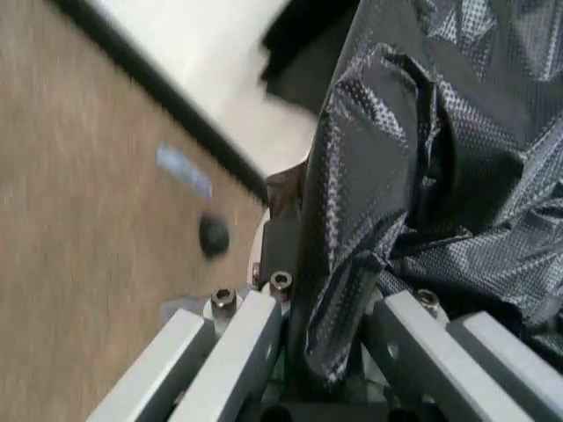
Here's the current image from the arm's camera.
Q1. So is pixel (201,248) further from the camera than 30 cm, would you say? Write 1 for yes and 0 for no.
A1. 1

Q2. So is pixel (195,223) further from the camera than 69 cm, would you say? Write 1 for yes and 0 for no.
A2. 0

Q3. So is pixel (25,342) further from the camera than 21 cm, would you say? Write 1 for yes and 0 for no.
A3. 1

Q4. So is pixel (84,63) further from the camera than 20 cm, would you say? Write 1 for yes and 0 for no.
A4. 1

